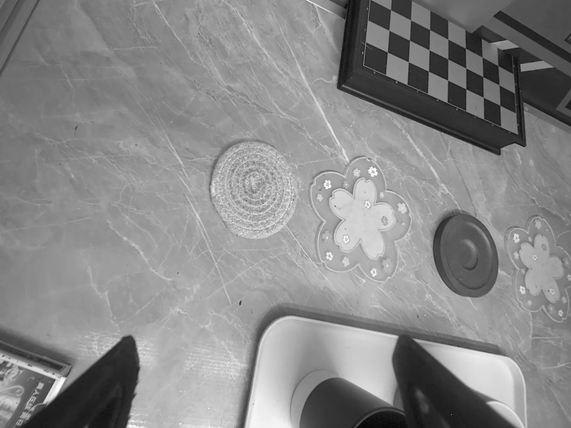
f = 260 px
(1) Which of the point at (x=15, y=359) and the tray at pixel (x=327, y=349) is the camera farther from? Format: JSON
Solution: {"answer": "tray at pixel (x=327, y=349)"}
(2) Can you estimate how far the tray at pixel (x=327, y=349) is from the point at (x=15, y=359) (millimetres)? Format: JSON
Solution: {"answer_mm": 286}
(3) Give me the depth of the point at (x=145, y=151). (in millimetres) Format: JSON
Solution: {"answer_mm": 272}
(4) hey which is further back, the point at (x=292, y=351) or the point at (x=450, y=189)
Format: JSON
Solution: {"answer": "point at (x=450, y=189)"}
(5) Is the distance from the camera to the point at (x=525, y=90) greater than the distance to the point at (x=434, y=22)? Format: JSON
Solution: {"answer": true}
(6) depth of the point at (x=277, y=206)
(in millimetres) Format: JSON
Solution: {"answer_mm": 311}
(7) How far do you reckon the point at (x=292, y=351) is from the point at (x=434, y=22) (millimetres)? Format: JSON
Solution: {"answer_mm": 488}
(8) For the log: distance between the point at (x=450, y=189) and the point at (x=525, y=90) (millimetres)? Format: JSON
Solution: {"answer_mm": 304}
